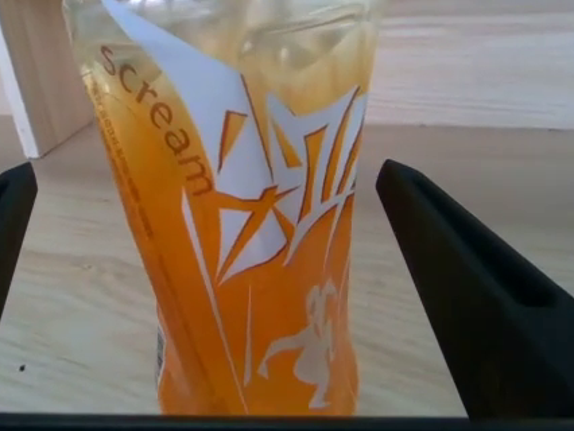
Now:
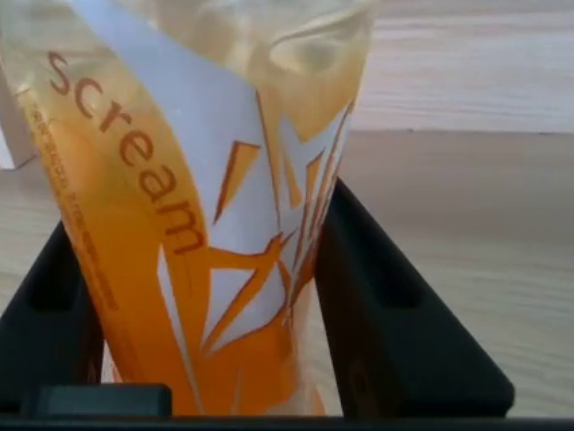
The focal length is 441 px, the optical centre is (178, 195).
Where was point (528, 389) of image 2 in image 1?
hidden
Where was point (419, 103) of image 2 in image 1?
[432, 98]
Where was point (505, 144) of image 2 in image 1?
[515, 139]
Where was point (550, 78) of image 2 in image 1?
[559, 76]
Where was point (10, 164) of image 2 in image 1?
[34, 153]
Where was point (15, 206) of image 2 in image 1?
[44, 192]
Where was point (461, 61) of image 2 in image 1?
[474, 59]
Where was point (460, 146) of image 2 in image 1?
[471, 140]
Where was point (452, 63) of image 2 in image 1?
[464, 61]
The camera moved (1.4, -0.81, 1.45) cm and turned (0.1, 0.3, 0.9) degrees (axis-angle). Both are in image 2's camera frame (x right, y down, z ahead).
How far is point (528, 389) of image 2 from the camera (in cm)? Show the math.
Same point in image 1: hidden, so can't triangulate
Estimated depth ≈ 14.8 cm
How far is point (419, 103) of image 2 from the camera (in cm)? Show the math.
Same point in image 1: (432, 98)
Lens distortion: small
With the camera's turn undone = (432, 98) rotated by (-0.1, -0.3, -0.9) degrees = (427, 95)
Disparity in x = 427 − 419 = 8 px, too small to triangulate
Estimated depth ≈ 31.1 cm
